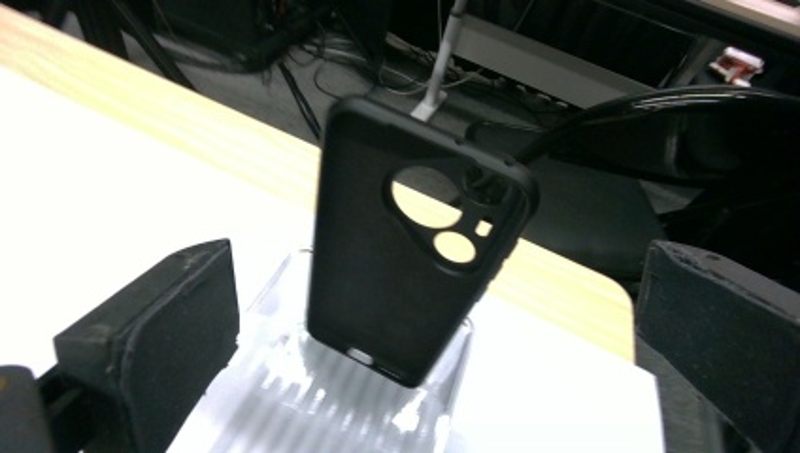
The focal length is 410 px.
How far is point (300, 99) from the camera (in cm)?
153.3
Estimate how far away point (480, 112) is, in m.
1.77
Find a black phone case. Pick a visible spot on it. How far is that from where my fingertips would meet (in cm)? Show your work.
Where the fingertips would meet: pixel (431, 249), depth ≈ 11.2 cm
Black phone case: pixel (393, 295), depth ≈ 19.3 cm
Ahead = object depth − fingertip depth = 19.3 − 11.2 = 8.1 cm
Right of the fingertips ≈ -1.2 cm
Down from the fingertips ≈ 2.6 cm
Straight-line distance = √(ahead² + right² + down²) = √(8.1² + (-1.2)² + 2.6²) = 8.6 cm
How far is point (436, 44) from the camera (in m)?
1.71
